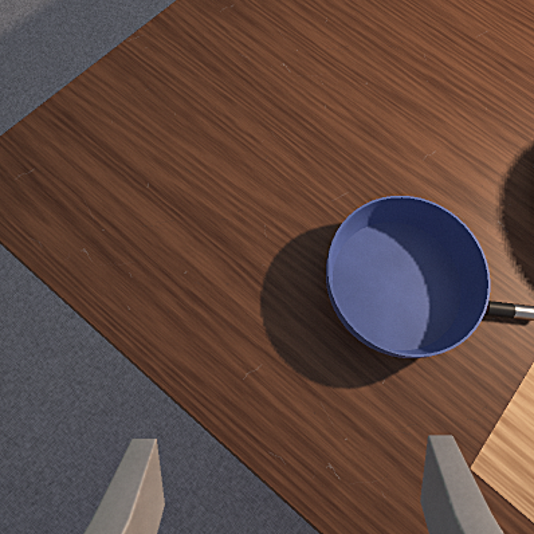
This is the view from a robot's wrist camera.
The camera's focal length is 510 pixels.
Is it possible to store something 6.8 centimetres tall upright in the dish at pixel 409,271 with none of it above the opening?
no
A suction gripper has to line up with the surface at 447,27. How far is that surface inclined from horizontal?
approx. 0 deg
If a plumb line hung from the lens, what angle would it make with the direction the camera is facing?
approx. 17 deg
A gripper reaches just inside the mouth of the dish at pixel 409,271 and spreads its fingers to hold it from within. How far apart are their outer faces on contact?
approx. 14.4 centimetres
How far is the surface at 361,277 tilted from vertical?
approx. 90 deg
